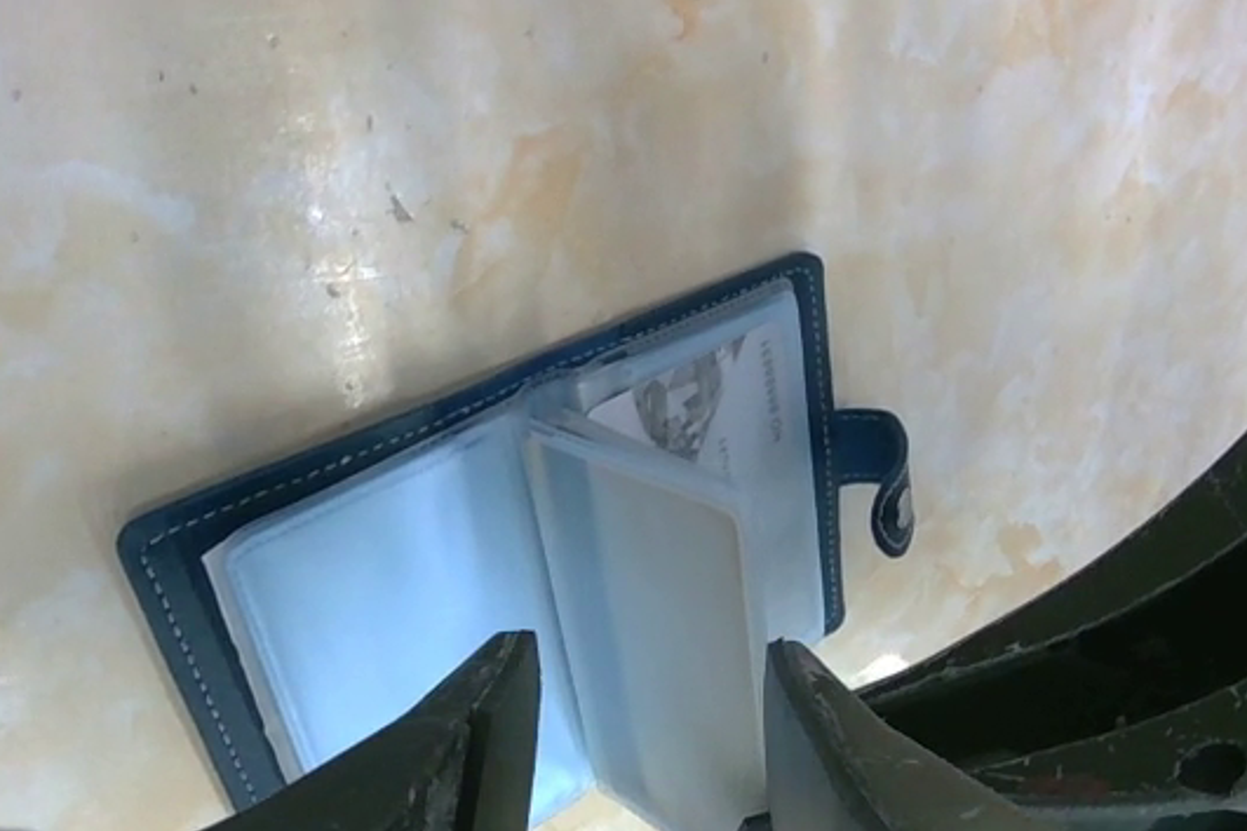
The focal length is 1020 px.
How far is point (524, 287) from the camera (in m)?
0.190
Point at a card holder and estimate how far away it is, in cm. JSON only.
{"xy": [595, 501], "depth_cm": 18.0}
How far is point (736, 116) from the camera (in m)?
0.208
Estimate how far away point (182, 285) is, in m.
0.153
